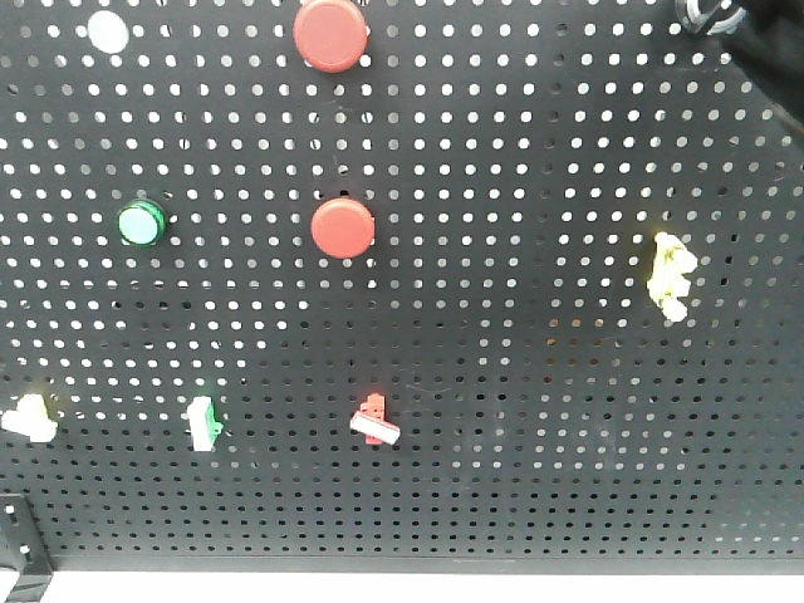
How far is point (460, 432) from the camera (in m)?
0.473
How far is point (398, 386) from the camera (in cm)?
45.6
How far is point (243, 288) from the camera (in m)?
0.417
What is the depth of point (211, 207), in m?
0.393
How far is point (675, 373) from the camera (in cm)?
45.1
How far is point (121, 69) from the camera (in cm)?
35.8
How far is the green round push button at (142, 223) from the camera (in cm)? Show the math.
Opposite edges: (120, 212), (164, 234)
Real size ≈ 3.1 cm
Apparent size = √((164 − 120)² + (234 − 212)²) = 49 px
Focal length ≈ 620 px
Distance = focal length × real size ÷ apparent size = 620 × 3.1 ÷ 49 = 39.2 cm
